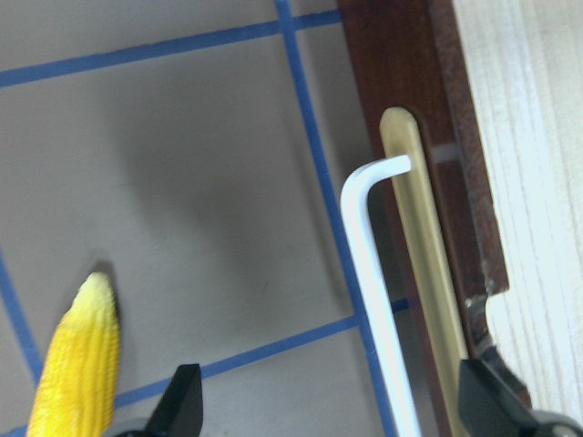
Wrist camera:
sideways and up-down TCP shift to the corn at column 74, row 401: Left: 6.0 inches, down: 2.7 inches
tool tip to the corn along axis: 3.8 inches
